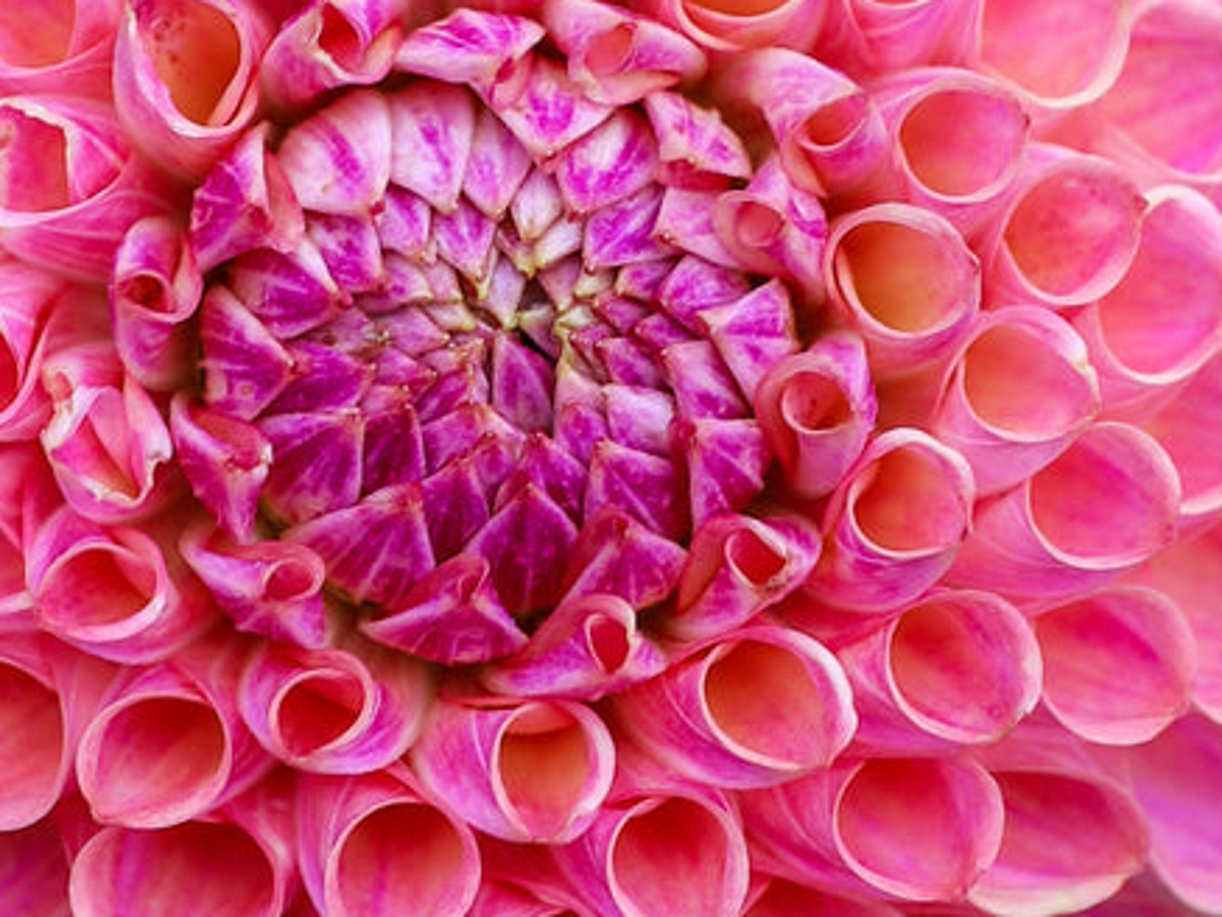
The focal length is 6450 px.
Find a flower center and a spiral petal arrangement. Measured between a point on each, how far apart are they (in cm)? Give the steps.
Flower center: pixel (487, 359), depth ≈ 28.2 cm
Spiral petal arrangement: pixel (476, 345), depth ≈ 28.2 cm
Offset across the image ≈ 0.1 cm
Depth offset = 28.2 − 28.2 = 0.0 cm
Total distance = √(offset across the image² + depth offset²) = √(0.1² + 0.0²) = 0.1 cm
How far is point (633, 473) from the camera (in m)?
0.281
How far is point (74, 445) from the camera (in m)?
0.278
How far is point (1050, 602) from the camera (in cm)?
28.0
